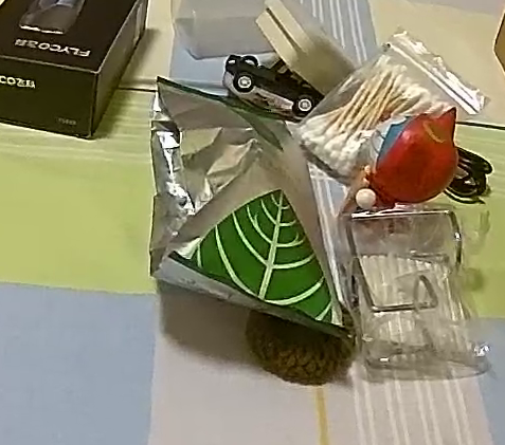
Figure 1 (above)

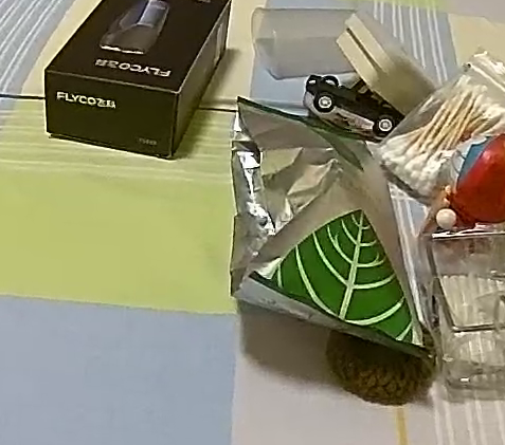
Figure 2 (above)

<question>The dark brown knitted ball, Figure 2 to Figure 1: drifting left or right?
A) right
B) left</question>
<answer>B) left</answer>
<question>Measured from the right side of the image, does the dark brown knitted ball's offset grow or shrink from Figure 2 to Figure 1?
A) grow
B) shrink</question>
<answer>A) grow</answer>
